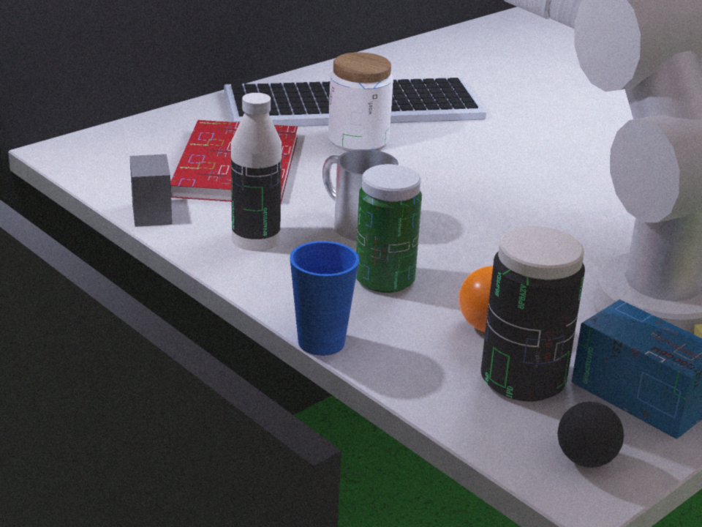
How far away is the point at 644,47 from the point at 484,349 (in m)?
0.32

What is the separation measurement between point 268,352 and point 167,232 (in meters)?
0.71

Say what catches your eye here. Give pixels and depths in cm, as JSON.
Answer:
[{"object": "block", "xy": [151, 190], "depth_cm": 137.0}, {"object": "jar", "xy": [532, 312], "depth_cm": 107.3}]

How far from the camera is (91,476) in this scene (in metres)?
0.87

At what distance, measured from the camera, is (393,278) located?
127.1 cm

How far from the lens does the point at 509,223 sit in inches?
56.50

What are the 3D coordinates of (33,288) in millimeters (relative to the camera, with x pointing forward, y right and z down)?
(837, -222, 17)

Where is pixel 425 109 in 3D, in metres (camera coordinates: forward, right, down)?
(1.687, 0.104, -0.216)

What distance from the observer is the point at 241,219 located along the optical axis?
1.34 meters

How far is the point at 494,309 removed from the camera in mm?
1101

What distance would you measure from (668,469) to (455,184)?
0.56m

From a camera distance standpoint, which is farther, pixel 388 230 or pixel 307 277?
pixel 388 230

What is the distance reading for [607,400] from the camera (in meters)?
1.13

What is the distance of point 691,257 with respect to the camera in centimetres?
120.6

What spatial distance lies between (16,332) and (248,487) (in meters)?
0.28

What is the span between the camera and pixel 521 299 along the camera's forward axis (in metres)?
1.07

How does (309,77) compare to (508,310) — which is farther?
(309,77)

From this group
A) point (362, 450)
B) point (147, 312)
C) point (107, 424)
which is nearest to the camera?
point (147, 312)
